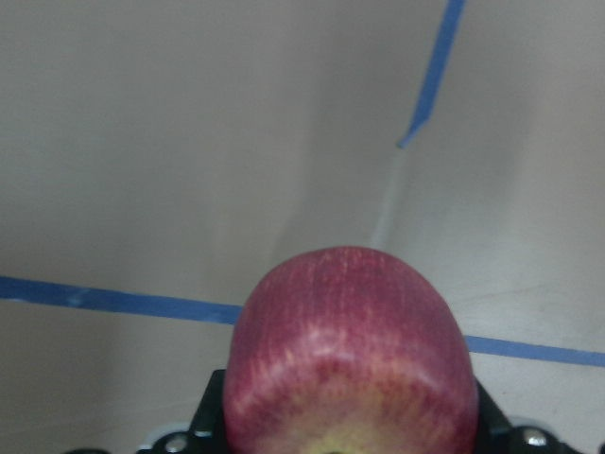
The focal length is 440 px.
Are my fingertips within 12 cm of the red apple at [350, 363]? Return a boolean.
True
